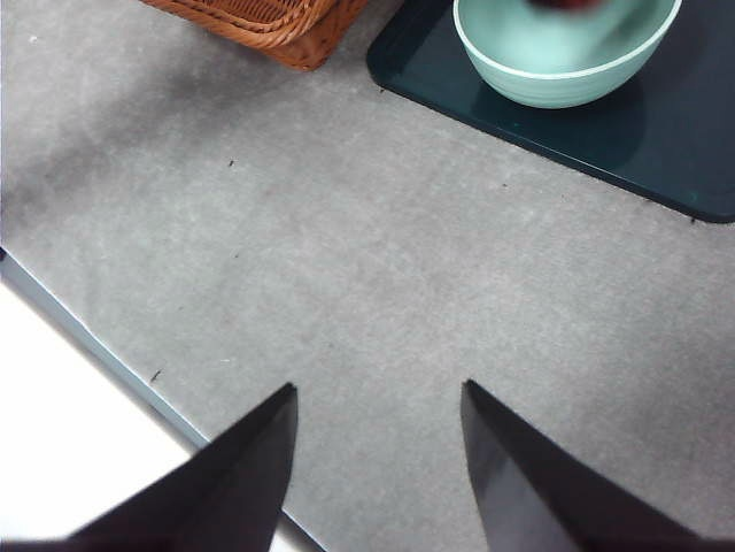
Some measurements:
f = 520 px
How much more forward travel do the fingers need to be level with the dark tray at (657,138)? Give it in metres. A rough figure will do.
0.20 metres
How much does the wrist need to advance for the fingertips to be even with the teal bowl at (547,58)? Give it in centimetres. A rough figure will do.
26 centimetres
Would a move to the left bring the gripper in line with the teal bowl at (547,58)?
no
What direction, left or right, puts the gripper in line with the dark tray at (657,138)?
right
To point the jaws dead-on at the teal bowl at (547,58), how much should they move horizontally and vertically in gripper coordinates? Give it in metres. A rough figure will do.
right: 0.11 metres; up: 0.08 metres
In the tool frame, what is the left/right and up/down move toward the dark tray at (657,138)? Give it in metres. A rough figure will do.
right: 0.16 metres; up: 0.04 metres
